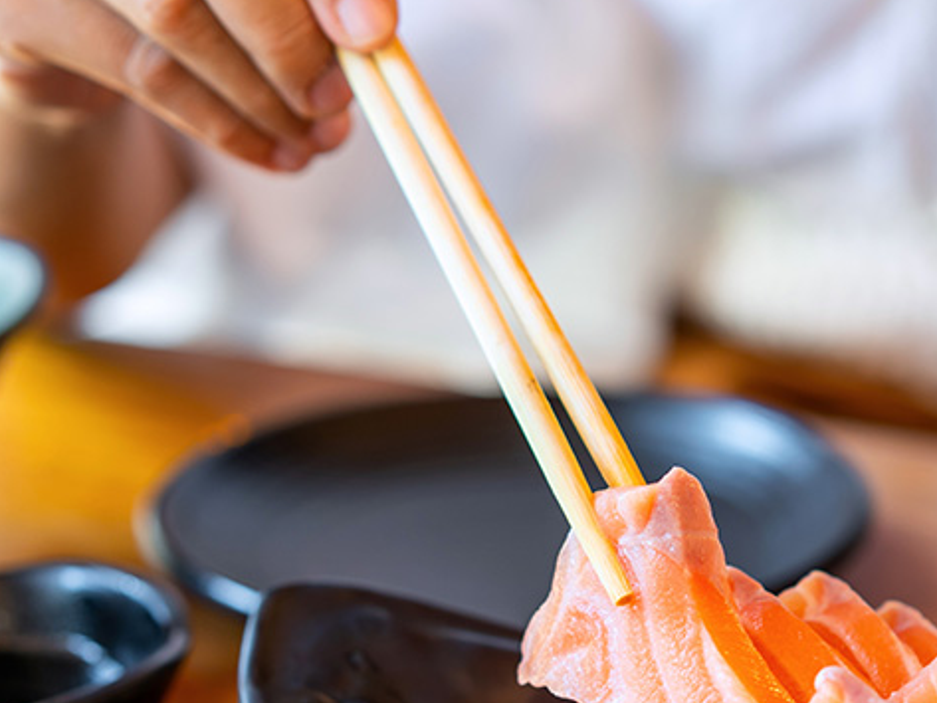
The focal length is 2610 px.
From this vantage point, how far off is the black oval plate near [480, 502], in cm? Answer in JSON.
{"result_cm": 73.5}

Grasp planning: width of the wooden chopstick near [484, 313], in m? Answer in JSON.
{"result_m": 0.007}

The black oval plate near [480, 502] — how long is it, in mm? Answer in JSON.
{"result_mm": 199}

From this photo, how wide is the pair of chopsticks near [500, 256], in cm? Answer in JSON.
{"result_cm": 1.5}

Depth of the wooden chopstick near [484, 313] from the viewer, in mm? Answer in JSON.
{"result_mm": 534}

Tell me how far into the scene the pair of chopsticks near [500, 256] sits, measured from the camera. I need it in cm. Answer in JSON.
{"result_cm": 54.2}

